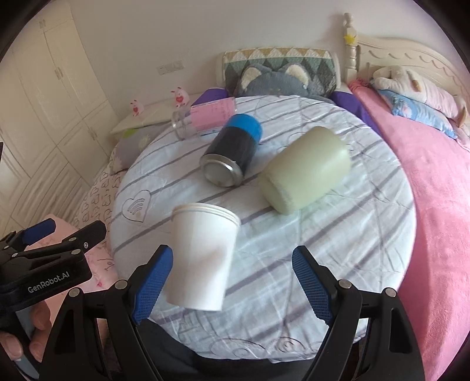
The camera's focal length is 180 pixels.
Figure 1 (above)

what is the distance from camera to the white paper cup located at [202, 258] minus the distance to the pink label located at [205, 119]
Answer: -0.178m.
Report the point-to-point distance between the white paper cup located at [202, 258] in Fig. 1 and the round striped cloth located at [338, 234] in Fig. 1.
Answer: 0.150m.
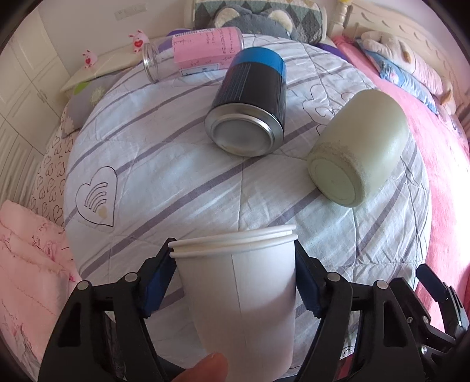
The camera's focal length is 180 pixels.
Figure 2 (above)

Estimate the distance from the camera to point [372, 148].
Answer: 0.098m.
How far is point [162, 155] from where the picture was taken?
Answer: 0.162m.
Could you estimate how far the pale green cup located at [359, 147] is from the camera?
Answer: 0.099m.
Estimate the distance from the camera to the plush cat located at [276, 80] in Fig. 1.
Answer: 0.745m.
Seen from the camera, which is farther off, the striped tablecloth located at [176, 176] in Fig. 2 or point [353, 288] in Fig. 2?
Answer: The striped tablecloth located at [176, 176] in Fig. 2.
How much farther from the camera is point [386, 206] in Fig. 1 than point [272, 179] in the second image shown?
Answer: 0.025m.
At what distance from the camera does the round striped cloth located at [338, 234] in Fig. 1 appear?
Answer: 0.179m.
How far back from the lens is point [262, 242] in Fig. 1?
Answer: 0.199m.
